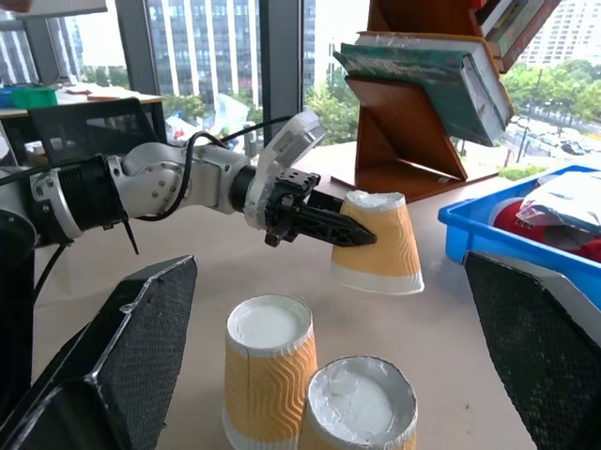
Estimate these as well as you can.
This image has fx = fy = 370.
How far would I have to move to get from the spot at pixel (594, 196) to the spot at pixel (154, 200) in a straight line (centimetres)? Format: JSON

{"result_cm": 46.8}

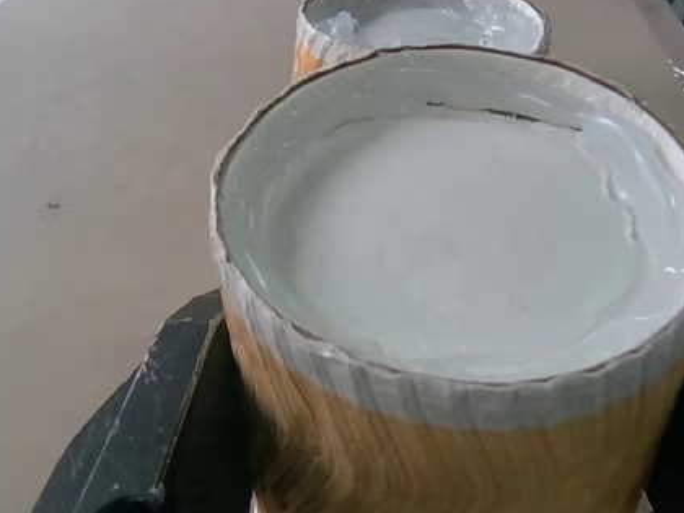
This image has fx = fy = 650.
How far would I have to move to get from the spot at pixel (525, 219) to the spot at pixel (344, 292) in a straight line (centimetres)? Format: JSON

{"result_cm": 2.4}

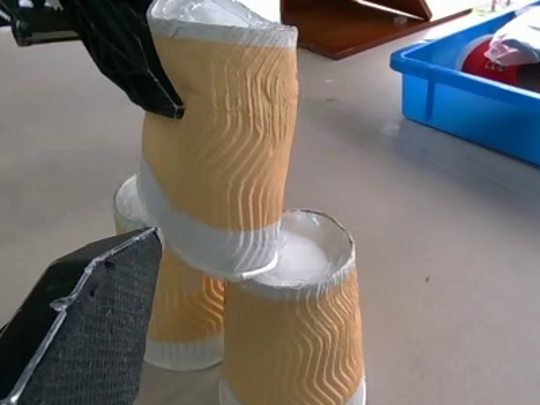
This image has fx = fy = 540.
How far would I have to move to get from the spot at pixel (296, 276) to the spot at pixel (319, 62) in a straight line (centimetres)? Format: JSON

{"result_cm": 45.4}

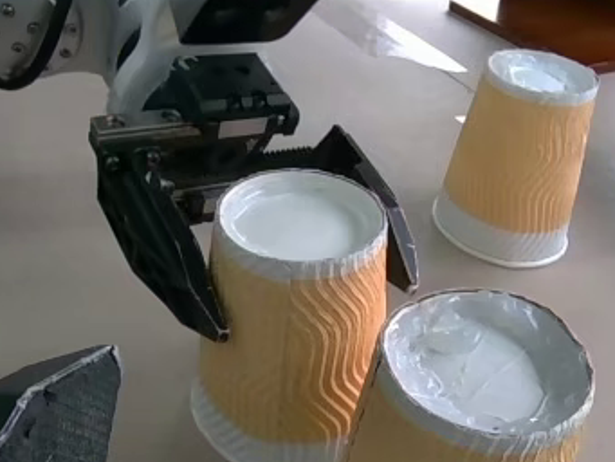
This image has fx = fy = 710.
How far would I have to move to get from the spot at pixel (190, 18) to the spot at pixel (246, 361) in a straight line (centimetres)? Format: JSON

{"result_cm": 11.1}

